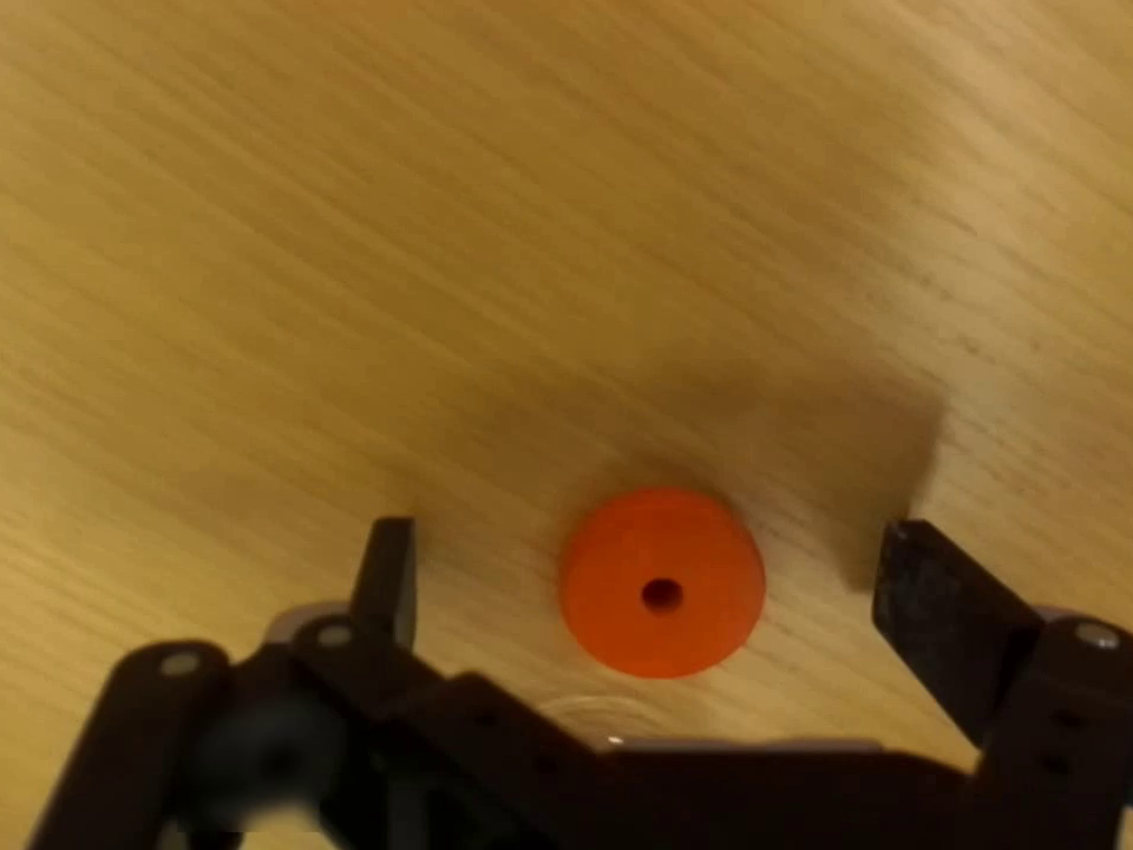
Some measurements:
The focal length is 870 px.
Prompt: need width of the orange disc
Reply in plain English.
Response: I'd estimate 3.6 centimetres.

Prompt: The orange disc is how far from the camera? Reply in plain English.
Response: Somewhere near 15.3 centimetres.

